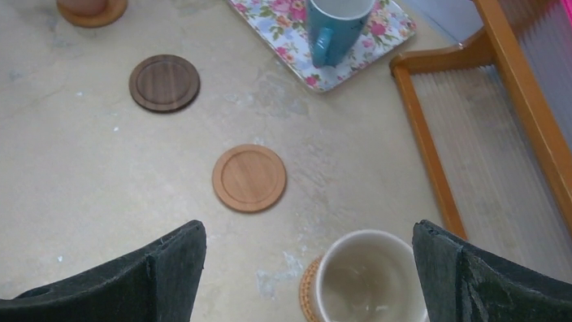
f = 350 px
**Starting at the middle of the photo, does the path to the dark brown wooden coaster at (163, 79) head away from or towards the right border?**
Away from

**If the photo is trimmed a little at a time from the bottom, which of the light blue mug at (328, 46) or the cream ceramic mug at (367, 295) gets cut off first?**
The cream ceramic mug

